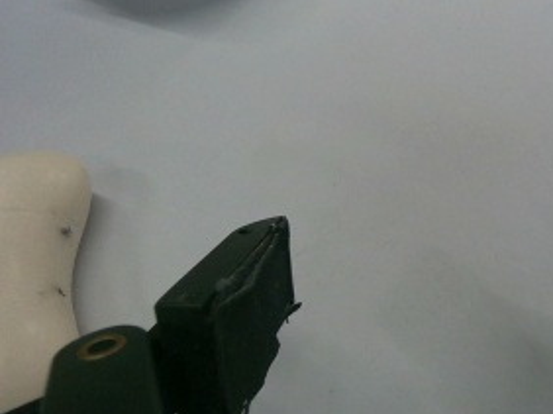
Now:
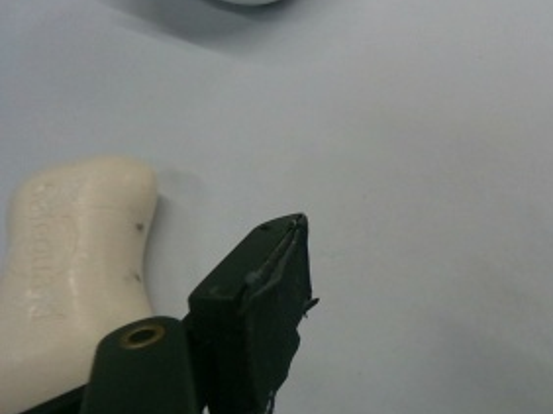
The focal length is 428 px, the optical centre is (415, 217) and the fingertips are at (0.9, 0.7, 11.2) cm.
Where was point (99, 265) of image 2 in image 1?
[12, 277]
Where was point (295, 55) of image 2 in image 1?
[258, 33]
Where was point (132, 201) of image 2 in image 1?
[55, 202]
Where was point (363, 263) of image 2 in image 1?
[337, 263]
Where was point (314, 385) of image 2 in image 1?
[284, 392]
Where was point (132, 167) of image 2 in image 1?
[58, 164]
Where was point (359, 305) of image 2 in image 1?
[333, 307]
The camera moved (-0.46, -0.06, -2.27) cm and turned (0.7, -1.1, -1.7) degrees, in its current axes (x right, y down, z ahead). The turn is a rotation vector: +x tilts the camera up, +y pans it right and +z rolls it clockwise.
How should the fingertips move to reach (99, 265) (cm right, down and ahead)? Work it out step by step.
In image 1: (12, 277)
Lens distortion: small
Corrected for the turn = (12, 277) rotated by (-0.7, 1.1, 1.7) degrees = (25, 270)
Parallax in x = 25 - 99 = -74 px
Pixels from centre = 25 - 415 = -390 px
Depth = (focal length × move right - pixels from centre × move ahead) / parallax = (428 × (-0.46) - (-390) × (-2.27)) / (-74) = (-196.88 - 885.3) / (-74) = -1082.18 / (-74) = 14.6 cm
Right of the camera = (x - centre x) × depth / focal length = (99 - 415) × 14.6 / 428 = -10.8 cm
Down from the camera = (y - centre y) × depth / focal length = (265 - 217) × 14.6 / 428 = 1.6 cm
From the fingertips = (right, down, depth) - fingertips = (-10.8, 1.6, 14.6) - (0.9, 0.7, 11.2) = (-11.7, 0.9, 3.4) cm
Would closing now pinch that exact spot? no
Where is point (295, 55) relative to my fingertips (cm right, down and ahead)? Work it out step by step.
In image 1: (258, 33)
Lens distortion: small
Corrected for the turn = (258, 33) rotated by (-0.7, 1.1, 1.7) degrees = (273, 36)
Parallax in x = 273 - 295 = -22 px
Pixels from centre = 273 - 415 = -142 px
Depth = (focal length × move right - pixels from centre × move ahead) / parallax = (428 × (-0.46) - (-142) × (-2.27)) / (-22) = (-196.88 - 322.34) / (-22) = -519.22 / (-22) = 23.6 cm
Right of the camera = (x - centre x) × depth / focal length = (295 - 415) × 23.6 / 428 = -6.6 cm
Down from the camera = (y - centre y) × depth / focal length = (55 - 217) × 23.6 / 428 = -8.9 cm
From the fingertips = (right, down, depth) - fingertips = (-6.6, -8.9, 23.6) - (0.9, 0.7, 11.2) = (-7.5, -9.6, 12.4) cm
Would closing now pinch that exact spot? no
